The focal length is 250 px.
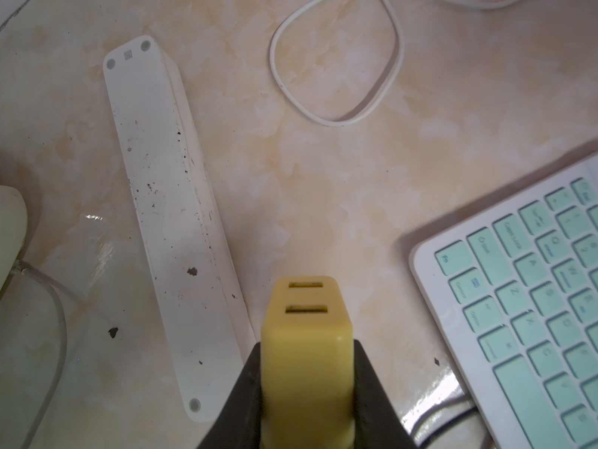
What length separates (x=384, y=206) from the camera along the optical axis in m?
0.164

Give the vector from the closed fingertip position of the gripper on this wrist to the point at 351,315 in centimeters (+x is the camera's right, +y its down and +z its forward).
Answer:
(3.2, 0.7, 6.6)

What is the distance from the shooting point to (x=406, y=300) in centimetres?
16.0

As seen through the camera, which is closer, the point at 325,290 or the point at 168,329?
the point at 325,290

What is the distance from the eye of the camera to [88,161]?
189mm

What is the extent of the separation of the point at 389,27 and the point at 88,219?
0.826 ft

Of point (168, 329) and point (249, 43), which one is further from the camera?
point (249, 43)

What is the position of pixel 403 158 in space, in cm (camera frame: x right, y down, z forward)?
(6.9, -4.1, 16.5)

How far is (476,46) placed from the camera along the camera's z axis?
6.46 inches

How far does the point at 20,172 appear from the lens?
0.194 metres

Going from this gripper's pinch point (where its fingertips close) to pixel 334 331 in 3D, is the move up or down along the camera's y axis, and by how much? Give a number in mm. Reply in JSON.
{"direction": "up", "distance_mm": 22}

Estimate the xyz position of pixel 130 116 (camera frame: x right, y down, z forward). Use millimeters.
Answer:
(-106, -64, 158)

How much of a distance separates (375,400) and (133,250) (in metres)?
0.180

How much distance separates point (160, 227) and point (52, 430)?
157mm

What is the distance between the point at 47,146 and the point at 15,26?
0.103 m

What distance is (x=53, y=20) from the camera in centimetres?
20.0

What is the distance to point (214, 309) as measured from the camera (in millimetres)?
145

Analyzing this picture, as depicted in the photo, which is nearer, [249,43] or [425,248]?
[425,248]

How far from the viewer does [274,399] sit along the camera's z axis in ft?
0.218

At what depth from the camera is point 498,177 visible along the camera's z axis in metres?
0.158

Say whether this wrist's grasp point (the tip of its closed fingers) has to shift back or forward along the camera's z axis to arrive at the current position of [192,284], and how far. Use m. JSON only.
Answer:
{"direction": "forward", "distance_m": 0.050}

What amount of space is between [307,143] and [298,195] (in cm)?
3.4

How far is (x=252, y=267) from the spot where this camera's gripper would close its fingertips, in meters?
0.084

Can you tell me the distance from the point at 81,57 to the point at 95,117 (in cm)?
5.0

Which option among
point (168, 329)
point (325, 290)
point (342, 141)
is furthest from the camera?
point (342, 141)

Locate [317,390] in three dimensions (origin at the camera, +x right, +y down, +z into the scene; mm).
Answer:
(5, 40, 66)

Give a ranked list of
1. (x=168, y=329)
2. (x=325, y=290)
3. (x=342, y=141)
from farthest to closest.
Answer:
(x=342, y=141) → (x=168, y=329) → (x=325, y=290)
